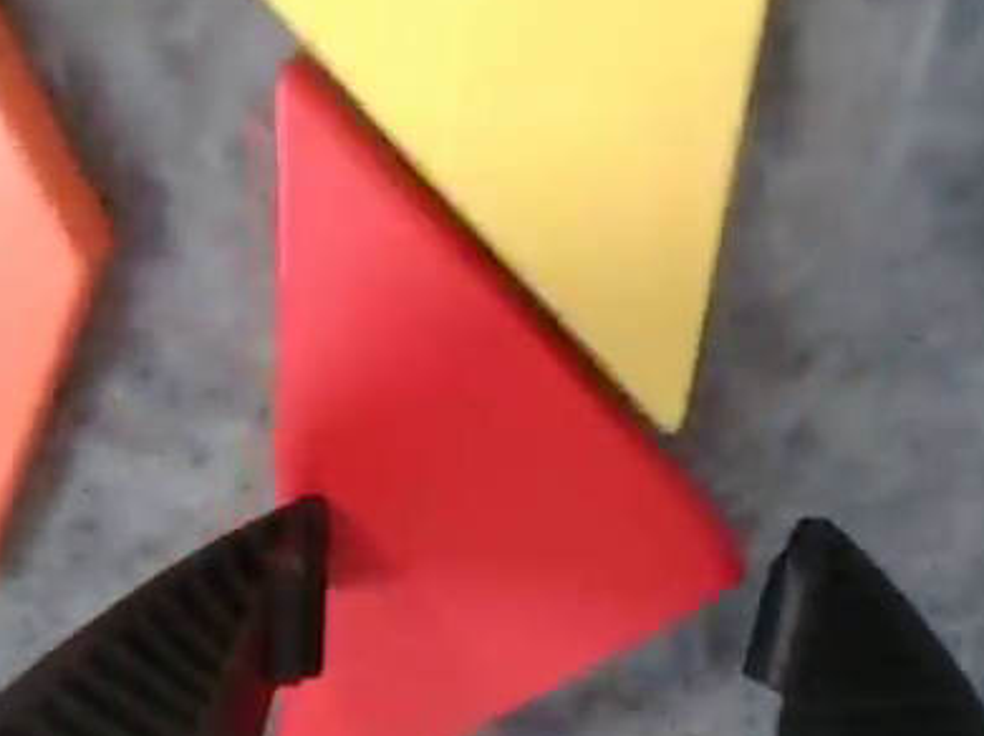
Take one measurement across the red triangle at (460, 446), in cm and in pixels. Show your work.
True size ≈ 3.8 cm
Opposite edges: (276, 446), (659, 448)
Size in the image = √((659 - 276)² + (448 - 446)²) = 383 px
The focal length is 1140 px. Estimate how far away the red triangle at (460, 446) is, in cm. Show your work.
Depth = focal length × true size / size in the image = 1140 × 3.8 / 383 = 11.3 cm
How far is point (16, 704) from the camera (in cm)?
9.3
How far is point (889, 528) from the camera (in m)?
0.121
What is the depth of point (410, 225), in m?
0.101
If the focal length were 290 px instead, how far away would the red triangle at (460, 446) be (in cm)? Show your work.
Depth = focal length × true size / size in the image = 290 × 3.8 / 383 = 2.9 cm
